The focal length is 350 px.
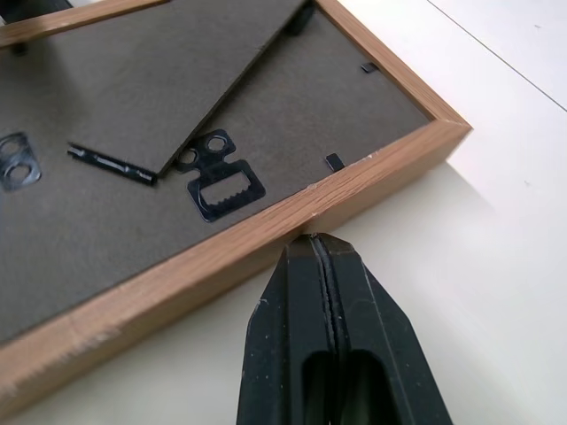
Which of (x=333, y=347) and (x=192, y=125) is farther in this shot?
(x=192, y=125)

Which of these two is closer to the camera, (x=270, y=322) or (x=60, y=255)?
(x=270, y=322)

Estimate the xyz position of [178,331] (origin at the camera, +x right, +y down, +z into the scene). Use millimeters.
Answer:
(-29, 34, 100)

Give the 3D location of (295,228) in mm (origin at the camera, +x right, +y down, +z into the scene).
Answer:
(4, 4, 93)

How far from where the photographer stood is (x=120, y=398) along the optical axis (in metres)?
0.090

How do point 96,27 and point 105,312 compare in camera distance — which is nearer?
point 105,312

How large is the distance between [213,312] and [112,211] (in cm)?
4.0

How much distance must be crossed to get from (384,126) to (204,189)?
6.3 cm

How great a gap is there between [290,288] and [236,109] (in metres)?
0.076

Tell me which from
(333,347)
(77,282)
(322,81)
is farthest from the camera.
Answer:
(322,81)

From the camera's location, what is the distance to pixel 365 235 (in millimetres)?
120

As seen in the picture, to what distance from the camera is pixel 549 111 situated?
0.167 m

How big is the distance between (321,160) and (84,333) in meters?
0.078

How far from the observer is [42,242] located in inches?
3.56

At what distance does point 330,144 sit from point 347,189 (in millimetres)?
20

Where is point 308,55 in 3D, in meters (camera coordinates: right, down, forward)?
(0.012, -0.062, 0.137)

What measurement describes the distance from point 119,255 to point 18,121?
62 mm

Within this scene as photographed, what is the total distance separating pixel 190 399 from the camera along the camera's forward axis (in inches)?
3.64

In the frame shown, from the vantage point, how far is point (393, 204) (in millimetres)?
127

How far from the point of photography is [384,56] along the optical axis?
0.442 feet

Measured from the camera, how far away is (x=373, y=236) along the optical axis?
4.76 inches

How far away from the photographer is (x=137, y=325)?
8.5 centimetres

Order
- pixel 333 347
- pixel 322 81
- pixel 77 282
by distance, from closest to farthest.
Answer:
pixel 333 347, pixel 77 282, pixel 322 81
